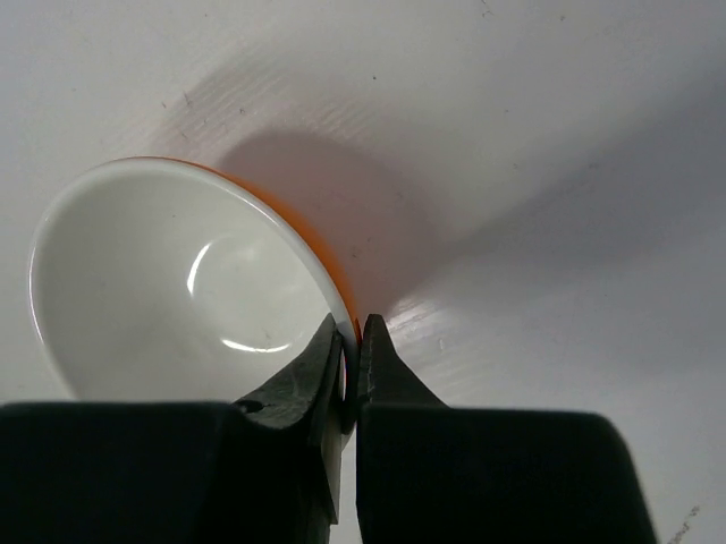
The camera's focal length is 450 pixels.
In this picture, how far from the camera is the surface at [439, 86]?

roughly 0.152 m

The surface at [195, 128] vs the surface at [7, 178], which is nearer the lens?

the surface at [195, 128]

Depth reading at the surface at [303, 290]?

roughly 0.173 m

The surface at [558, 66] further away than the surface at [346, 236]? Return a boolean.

false

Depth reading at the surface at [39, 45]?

roughly 0.178 m

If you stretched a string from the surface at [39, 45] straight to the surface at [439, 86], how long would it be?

roughly 0.162 m

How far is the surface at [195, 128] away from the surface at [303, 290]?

roughly 0.077 m

